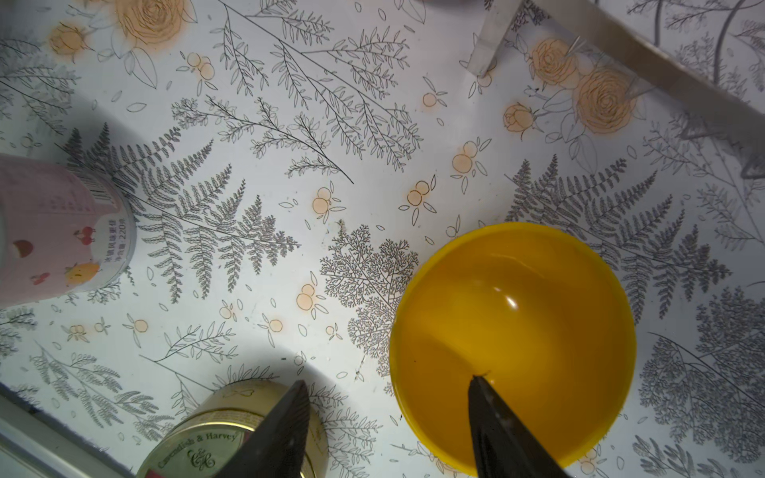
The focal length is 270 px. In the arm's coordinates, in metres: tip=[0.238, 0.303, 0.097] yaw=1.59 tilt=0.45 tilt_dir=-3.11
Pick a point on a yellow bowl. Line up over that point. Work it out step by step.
Yellow bowl: pixel (512, 343)
Where the gripper would land: (388, 361)
Error right in the image: about 0.077 m
Error up in the image: about -0.008 m (measured parallel to the ground, though from here the point appears above the landing spot)
Image right, in the arm's axes = (cos(yaw), sin(yaw)) = (cos(1.59), sin(1.59)) = (-0.019, 1.000)
Image up, in the arm's axes = (-sin(yaw), cos(yaw)) = (-1.000, -0.019)
Move = error right * image right + error up * image up = 0.077 * (-0.019, 1.000) + (-0.008) * (-1.000, -0.019) = (0.007, 0.077) m
Goal = tip + move = (0.238, 0.303) + (0.007, 0.077) = (0.245, 0.380) m
Length of the move = sqrt(0.007^2 + 0.077^2) = 0.077 m
Lined up before moving (within 0.02 m)? 0.077 >= 0.02, so no
